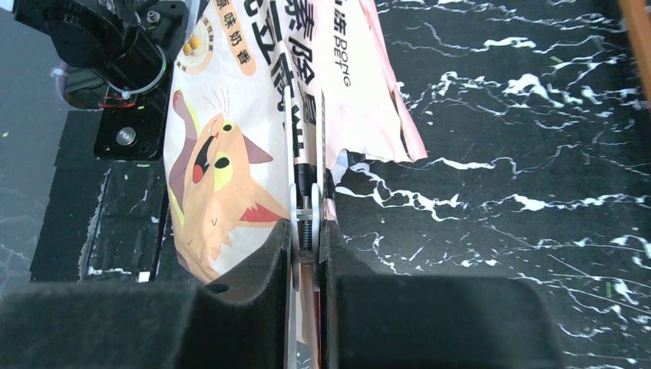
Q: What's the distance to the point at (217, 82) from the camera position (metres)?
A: 0.209
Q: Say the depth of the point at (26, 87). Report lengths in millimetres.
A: 375
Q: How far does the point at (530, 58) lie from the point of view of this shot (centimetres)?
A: 34.9
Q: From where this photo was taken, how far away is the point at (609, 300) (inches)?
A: 11.0
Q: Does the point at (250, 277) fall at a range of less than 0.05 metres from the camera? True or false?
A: false
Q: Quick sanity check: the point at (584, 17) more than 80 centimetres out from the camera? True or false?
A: false
